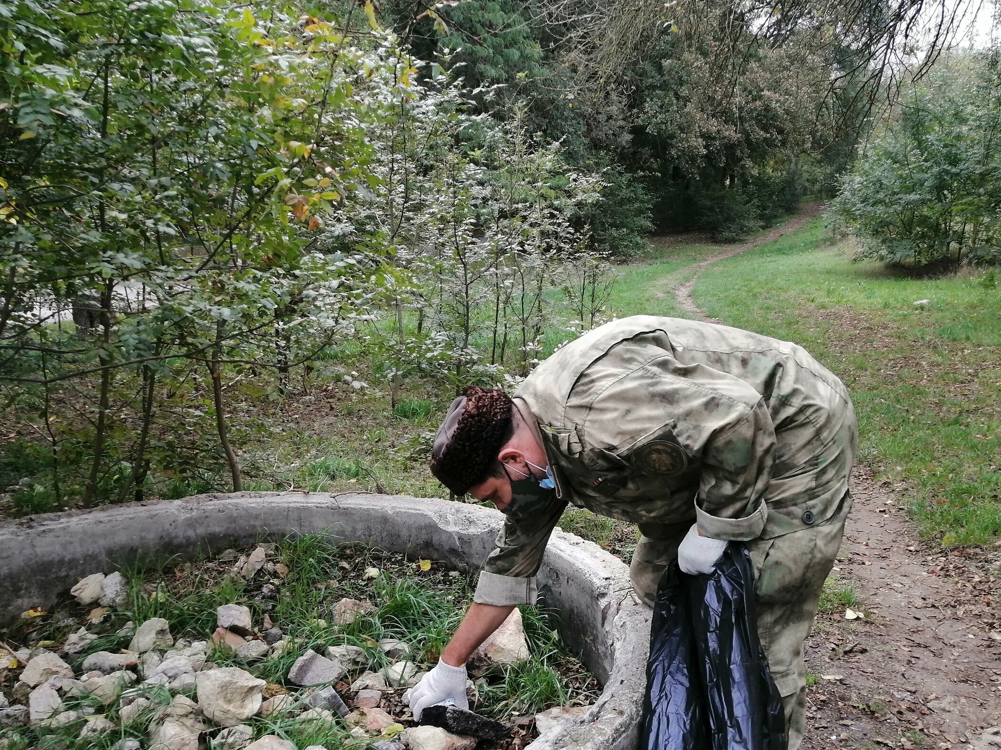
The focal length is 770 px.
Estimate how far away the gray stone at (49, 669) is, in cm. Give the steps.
Opposite edges: (19, 679), (70, 666)
Actual size ~ 17.4 cm
Apparent size = sqrt((70 - 19)**2 + (679 - 666)**2) = 53 px
Distance from the camera = focal length * actual size / apparent size = 770 * 17.4 / 53 = 252.8 cm
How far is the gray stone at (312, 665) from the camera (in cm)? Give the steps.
Opposite edges: (289, 670), (344, 670)
Actual size ~ 18.4 cm
Apparent size = 344 - 289 = 55 px
Distance from the camera = focal length * actual size / apparent size = 770 * 18.4 / 55 = 257.6 cm
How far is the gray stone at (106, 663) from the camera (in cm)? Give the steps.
Opposite edges: (84, 660), (136, 664)
Actual size ~ 17.8 cm
Apparent size = sqrt((136 - 84)**2 + (664 - 660)**2) = 52 px
Distance from the camera = focal length * actual size / apparent size = 770 * 17.8 / 52 = 263.6 cm
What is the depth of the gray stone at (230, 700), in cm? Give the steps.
Opposite edges: (195, 683), (265, 683)
Actual size ~ 21.4 cm
Apparent size = 265 - 195 = 70 px
Distance from the camera = focal length * actual size / apparent size = 770 * 21.4 / 70 = 235.4 cm
